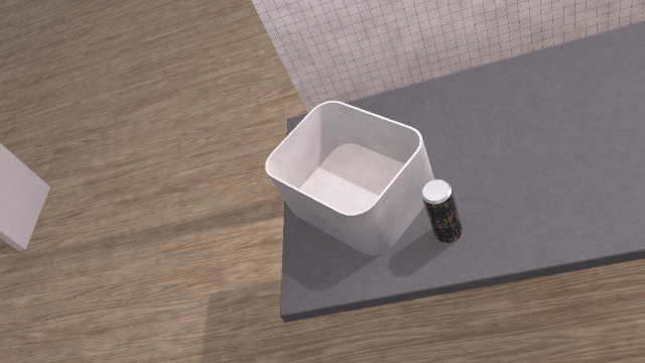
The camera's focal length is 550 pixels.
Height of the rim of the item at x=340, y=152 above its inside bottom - 5.3 inches
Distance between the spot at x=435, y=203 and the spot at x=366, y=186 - 10.4 inches
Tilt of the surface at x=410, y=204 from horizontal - 90°
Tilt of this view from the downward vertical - 44°
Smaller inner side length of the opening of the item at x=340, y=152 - 8.5 inches
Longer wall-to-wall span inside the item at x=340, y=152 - 10.8 inches
